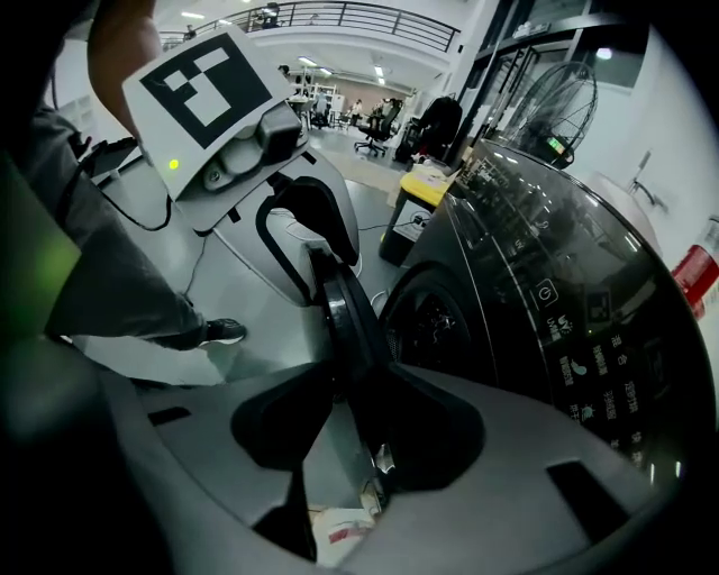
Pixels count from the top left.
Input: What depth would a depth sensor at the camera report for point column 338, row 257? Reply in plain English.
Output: Close to 16.4 cm.
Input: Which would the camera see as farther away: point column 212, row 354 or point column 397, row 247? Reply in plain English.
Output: Point column 397, row 247 is further away.
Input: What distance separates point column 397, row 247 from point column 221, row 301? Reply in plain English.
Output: Just about 109.2 cm.
